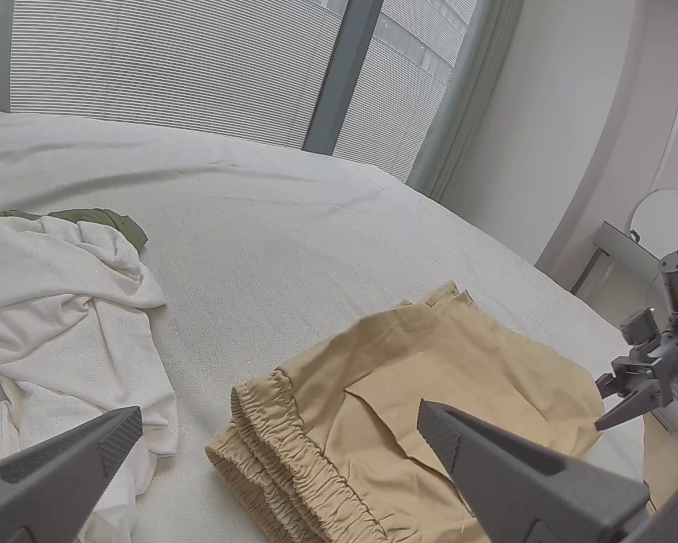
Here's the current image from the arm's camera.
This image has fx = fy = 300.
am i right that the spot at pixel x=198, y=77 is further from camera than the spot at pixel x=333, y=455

yes

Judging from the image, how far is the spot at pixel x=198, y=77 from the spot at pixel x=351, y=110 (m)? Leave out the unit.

0.736

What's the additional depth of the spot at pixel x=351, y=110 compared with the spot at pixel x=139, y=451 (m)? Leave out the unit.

1.234

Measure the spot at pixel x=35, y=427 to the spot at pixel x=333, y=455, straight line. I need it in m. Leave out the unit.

0.153

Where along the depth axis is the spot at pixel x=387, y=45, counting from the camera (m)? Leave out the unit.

1.250

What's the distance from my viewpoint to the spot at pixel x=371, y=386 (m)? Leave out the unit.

0.215

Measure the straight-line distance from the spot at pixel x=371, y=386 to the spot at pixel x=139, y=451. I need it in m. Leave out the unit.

0.158

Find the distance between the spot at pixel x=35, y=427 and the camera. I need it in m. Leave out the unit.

0.079

